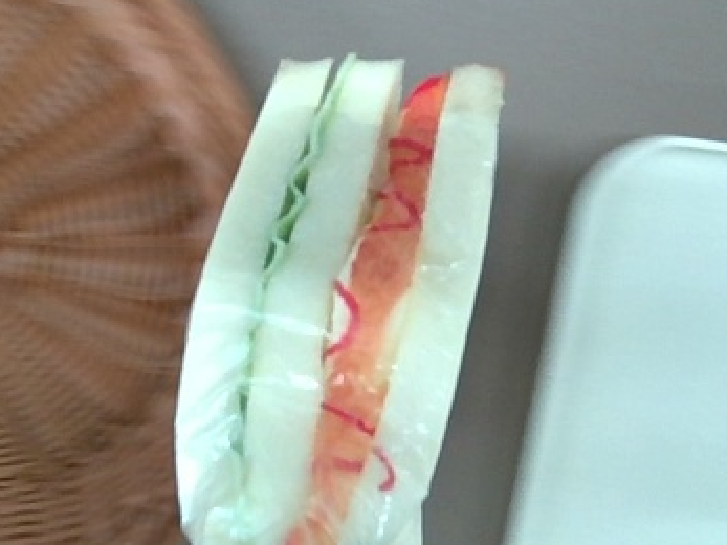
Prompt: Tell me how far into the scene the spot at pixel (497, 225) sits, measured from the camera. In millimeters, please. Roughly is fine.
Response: 318 millimeters.

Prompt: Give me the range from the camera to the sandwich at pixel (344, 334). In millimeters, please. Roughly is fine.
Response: 138 millimeters.

